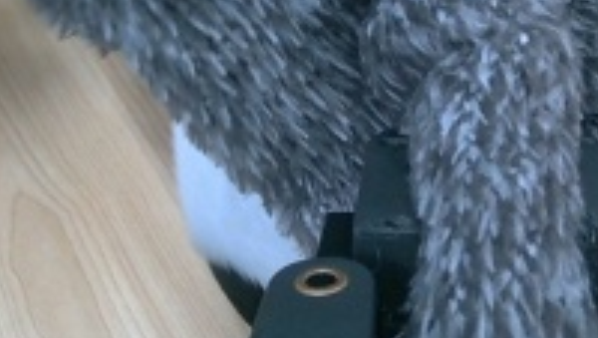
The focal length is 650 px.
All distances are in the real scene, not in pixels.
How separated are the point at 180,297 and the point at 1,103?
14.1 cm

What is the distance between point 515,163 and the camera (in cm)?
7.7

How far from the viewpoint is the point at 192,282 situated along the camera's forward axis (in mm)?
242

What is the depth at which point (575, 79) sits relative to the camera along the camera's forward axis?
0.09 metres

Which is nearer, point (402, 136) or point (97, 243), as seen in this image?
point (402, 136)

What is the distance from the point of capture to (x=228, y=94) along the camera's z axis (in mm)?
108

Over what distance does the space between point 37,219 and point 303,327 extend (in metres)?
0.23

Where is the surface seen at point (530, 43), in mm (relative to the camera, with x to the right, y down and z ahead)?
(32, -17, 85)

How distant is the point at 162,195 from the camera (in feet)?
0.87

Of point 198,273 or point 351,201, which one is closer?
point 351,201

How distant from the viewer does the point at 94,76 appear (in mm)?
312

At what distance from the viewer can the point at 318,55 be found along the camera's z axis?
10.7cm

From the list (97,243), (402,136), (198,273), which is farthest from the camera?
(97,243)

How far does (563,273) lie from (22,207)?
25.4 centimetres

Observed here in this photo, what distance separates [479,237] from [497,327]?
1.1cm

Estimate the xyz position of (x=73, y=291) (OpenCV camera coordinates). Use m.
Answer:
(-0.079, 0.044, 0.256)

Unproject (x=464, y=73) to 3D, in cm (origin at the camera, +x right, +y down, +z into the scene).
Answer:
(2.3, -1.3, 8.6)

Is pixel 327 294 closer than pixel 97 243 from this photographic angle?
Yes

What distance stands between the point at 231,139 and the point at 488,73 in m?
0.04

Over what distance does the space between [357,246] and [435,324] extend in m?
0.01

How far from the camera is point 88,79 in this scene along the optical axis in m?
0.31

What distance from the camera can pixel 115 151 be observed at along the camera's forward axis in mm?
285

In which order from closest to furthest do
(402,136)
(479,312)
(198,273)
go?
(479,312)
(402,136)
(198,273)
